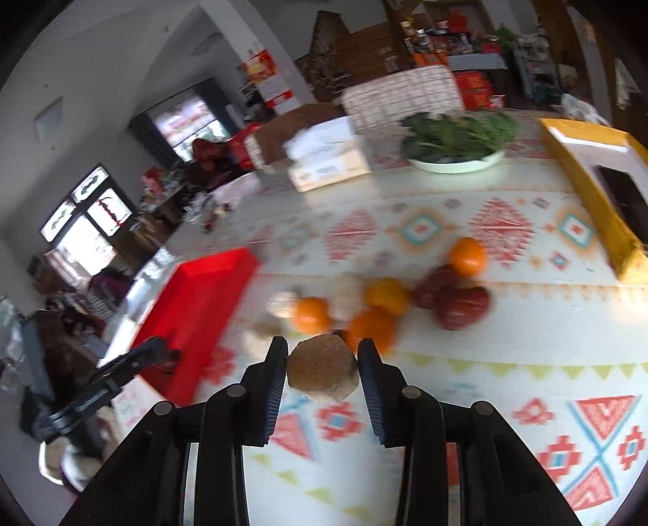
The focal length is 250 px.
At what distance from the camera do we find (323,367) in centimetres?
10.7

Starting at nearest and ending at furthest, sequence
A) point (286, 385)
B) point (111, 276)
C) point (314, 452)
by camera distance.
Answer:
1. point (314, 452)
2. point (286, 385)
3. point (111, 276)

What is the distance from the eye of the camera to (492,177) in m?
0.251

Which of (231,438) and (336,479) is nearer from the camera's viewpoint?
(231,438)

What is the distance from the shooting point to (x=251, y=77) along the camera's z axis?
77.47 inches

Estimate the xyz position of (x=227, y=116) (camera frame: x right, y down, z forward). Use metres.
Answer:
(-2.593, -4.546, 5.508)

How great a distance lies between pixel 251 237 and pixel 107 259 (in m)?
5.210

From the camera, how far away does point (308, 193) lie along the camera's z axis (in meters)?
0.455

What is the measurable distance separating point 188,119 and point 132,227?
3.155 m

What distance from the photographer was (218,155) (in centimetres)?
317.8

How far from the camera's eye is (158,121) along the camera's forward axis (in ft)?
13.445

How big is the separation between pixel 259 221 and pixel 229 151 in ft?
11.932

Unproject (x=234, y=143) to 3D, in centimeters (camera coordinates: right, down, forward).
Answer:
(-102.2, -162.5, 252.6)

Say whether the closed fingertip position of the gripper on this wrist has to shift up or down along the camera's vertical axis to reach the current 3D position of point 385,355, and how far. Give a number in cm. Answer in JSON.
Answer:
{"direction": "down", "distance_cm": 2.3}

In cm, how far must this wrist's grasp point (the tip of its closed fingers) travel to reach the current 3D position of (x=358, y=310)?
7.6

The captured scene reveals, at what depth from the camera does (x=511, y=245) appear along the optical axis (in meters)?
0.181

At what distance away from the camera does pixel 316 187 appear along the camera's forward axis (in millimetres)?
443

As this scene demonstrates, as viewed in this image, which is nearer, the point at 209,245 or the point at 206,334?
the point at 206,334

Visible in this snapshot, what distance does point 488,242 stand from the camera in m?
0.198

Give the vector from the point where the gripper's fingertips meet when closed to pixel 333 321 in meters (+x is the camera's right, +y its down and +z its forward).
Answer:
(0.010, 0.000, 0.082)

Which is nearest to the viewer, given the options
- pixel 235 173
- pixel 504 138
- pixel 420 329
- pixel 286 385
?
pixel 420 329

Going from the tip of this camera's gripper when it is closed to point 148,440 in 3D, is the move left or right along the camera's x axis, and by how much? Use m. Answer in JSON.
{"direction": "left", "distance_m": 0.052}

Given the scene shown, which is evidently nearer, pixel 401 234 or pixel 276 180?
pixel 401 234

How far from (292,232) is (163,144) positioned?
6187mm

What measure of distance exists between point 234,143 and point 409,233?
2986 millimetres

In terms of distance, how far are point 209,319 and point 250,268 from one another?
0.099 metres

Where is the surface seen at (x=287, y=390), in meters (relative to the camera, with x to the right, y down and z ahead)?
(-0.029, 0.098, 0.202)
